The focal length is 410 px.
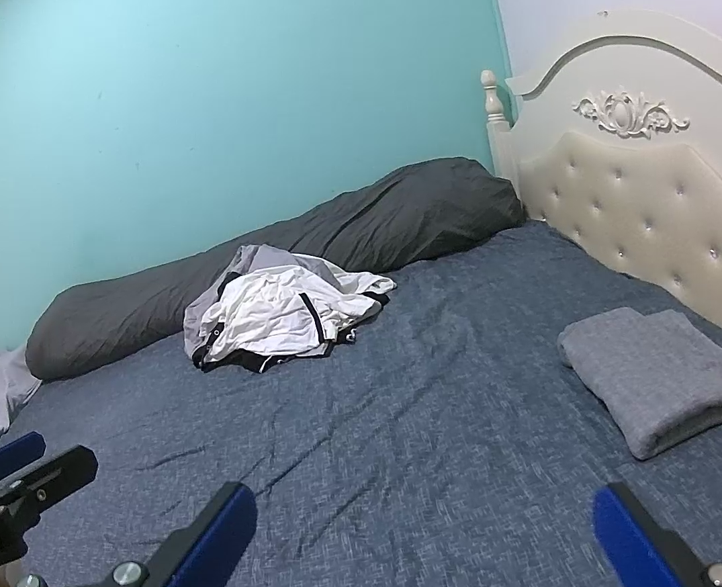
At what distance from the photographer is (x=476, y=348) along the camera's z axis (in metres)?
0.782

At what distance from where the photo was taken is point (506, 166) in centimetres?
139.4

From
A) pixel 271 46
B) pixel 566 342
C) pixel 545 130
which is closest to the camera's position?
pixel 566 342

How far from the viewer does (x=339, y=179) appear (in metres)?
1.438

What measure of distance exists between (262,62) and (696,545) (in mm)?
1629

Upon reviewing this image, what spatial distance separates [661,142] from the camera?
626mm

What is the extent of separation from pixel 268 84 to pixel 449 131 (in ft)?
2.191

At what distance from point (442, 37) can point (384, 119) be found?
385 millimetres

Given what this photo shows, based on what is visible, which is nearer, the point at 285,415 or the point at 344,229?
the point at 285,415

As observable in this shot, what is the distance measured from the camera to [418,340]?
0.875 meters

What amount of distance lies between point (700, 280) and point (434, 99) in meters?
1.089

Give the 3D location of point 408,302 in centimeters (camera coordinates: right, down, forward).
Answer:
(12.1, 2.3, 104.7)

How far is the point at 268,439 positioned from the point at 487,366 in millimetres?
421

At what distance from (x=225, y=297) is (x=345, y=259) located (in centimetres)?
37.6

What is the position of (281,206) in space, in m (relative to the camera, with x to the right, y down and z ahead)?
(-0.287, -0.315, 1.442)

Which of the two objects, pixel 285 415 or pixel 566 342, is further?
pixel 285 415

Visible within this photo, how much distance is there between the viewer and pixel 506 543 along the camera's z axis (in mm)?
379

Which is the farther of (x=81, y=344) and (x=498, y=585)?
(x=81, y=344)

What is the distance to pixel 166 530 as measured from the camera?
534 millimetres

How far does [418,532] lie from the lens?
0.437m

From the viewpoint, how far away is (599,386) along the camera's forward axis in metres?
0.503

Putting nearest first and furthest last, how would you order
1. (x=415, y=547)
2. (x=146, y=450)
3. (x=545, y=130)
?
(x=415, y=547), (x=146, y=450), (x=545, y=130)

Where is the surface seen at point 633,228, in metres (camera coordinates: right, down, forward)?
(0.604, -0.178, 0.784)
